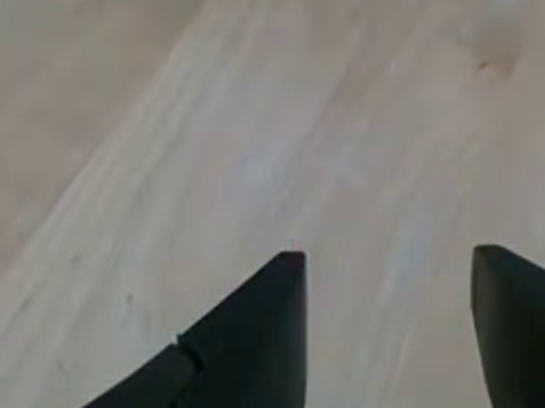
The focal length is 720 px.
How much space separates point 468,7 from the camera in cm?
22.9

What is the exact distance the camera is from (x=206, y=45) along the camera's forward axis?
0.206 m

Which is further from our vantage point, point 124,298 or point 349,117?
point 349,117

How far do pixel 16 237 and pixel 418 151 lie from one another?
10.8cm

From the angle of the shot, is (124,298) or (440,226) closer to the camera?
(124,298)

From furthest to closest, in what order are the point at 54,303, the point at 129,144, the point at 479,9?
the point at 479,9 > the point at 129,144 > the point at 54,303

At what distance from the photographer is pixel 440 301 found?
183 mm

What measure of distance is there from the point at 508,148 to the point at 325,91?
0.057 meters

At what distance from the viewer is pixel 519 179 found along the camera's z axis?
0.664 feet

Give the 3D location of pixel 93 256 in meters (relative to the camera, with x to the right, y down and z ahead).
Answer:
(-0.042, 0.012, 0.174)

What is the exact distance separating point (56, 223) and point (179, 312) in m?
0.037

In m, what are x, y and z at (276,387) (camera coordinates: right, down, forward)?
(0.001, 0.020, 0.079)

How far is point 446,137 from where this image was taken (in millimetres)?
205

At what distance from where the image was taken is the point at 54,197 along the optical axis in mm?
178

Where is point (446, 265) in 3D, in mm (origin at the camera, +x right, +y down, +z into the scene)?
(46, 16, 187)

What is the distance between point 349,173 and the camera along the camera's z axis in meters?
0.195

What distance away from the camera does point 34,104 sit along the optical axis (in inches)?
7.43

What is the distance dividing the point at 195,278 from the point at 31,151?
0.053m

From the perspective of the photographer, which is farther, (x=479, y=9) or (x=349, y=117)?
(x=479, y=9)

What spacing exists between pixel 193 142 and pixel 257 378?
12.8 centimetres

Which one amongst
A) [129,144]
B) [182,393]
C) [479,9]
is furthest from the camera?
[479,9]

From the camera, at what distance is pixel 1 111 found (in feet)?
0.611

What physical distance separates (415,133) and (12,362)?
4.71 inches
